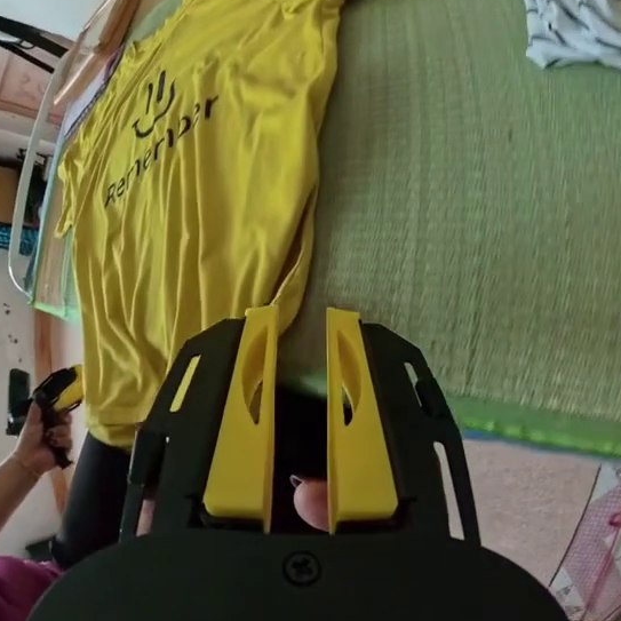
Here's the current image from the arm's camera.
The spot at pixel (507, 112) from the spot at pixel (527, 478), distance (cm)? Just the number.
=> 71.8
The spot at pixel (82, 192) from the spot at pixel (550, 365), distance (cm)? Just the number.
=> 75.9
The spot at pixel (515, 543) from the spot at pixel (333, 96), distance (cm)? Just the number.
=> 91.9
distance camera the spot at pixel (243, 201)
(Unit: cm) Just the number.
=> 27.8
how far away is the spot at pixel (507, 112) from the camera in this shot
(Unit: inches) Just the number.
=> 6.7
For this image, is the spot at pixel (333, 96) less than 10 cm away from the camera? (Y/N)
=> N
